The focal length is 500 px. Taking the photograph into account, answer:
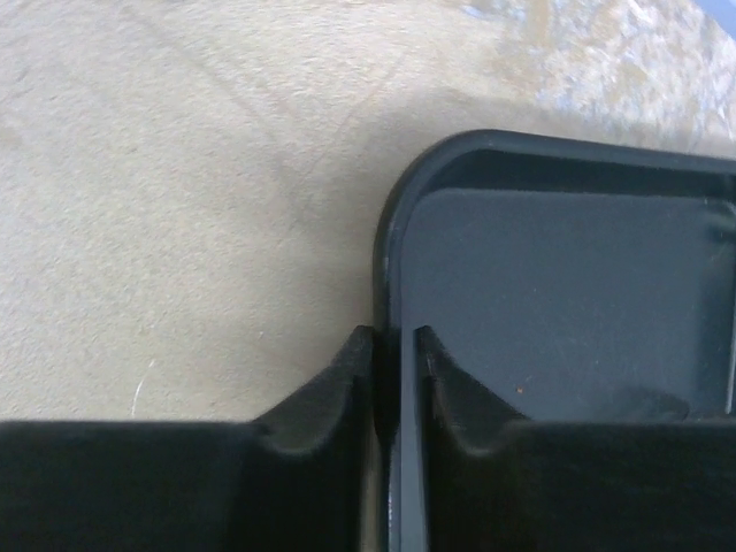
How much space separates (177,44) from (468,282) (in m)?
0.11

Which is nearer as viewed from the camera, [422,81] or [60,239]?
[60,239]

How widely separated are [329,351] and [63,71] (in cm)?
9.5

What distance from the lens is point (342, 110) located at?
14.3 cm

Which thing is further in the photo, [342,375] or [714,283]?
[714,283]

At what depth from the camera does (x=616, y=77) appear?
0.634ft

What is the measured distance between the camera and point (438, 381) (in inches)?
3.83

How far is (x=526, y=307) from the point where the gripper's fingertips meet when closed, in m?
0.06

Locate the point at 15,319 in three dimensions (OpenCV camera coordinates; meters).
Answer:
(-0.078, 0.010, 0.114)

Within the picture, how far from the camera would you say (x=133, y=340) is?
0.12m

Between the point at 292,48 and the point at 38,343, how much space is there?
0.10m

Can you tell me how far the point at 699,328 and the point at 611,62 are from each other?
136 mm

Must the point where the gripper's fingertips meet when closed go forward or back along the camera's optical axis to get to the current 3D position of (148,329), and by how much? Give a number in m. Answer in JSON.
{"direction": "back", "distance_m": 0.022}

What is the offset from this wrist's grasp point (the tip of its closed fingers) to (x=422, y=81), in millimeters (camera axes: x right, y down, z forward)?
(9, -78, 5)

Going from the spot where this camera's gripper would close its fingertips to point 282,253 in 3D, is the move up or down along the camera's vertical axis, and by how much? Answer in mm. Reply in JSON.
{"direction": "up", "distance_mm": 24}

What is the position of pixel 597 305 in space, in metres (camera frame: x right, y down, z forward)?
(0.094, 0.012, 0.198)

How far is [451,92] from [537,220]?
56 mm

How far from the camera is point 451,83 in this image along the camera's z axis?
0.521 ft

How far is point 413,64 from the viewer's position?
15.2 cm

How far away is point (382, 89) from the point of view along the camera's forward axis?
148 millimetres

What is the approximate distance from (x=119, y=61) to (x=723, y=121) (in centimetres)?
25.8

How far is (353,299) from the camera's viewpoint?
0.15 meters

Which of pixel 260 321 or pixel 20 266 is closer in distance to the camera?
pixel 20 266

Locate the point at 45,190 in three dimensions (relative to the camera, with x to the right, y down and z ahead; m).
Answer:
(-0.072, -0.019, 0.114)

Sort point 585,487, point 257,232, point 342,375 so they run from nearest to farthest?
point 585,487, point 342,375, point 257,232

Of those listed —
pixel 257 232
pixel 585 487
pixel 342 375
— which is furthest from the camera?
pixel 257 232

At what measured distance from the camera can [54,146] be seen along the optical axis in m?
0.11
